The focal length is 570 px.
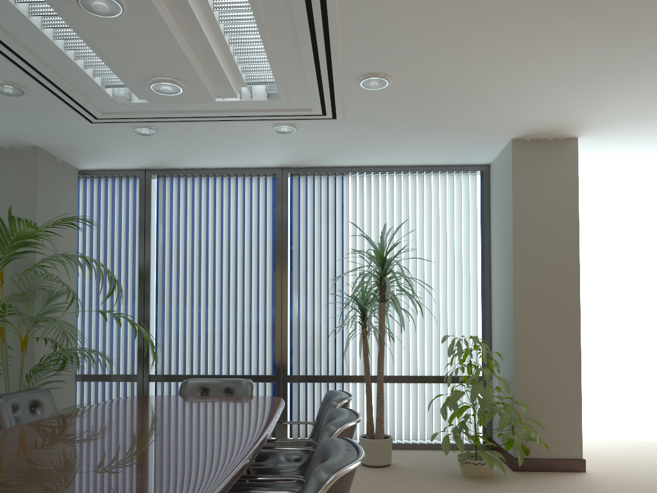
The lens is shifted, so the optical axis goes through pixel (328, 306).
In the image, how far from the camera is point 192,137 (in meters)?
5.17

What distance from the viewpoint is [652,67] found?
378 centimetres

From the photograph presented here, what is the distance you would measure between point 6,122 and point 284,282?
2919 mm

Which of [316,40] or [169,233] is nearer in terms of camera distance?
[316,40]

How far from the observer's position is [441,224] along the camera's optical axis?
6.20 m

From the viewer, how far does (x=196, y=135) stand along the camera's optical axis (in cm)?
512

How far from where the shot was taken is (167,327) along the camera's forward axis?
20.6 ft

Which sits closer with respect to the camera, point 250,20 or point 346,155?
point 250,20

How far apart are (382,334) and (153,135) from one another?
273cm

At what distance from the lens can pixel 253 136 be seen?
5.16 metres

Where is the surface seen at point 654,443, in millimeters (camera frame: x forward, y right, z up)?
(6340, 3649, -1529)

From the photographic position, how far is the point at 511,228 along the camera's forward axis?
5248 millimetres

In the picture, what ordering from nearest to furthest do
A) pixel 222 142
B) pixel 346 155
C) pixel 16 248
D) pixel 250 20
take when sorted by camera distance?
pixel 250 20, pixel 16 248, pixel 222 142, pixel 346 155

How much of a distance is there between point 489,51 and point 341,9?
1061mm

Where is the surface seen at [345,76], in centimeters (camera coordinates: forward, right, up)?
(392, 12, 159)

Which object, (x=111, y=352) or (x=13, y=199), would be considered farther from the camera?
(x=111, y=352)

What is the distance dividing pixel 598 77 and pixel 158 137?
3657 mm

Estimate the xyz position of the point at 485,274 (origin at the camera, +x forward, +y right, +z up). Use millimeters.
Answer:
(6033, 1673, 344)

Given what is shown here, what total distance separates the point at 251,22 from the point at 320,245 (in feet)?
10.5

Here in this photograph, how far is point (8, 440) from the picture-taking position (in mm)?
2800

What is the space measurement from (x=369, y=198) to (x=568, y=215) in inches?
81.5

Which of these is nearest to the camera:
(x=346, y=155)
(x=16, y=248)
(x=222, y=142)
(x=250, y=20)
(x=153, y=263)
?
(x=250, y=20)

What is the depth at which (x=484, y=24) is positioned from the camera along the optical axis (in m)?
3.23
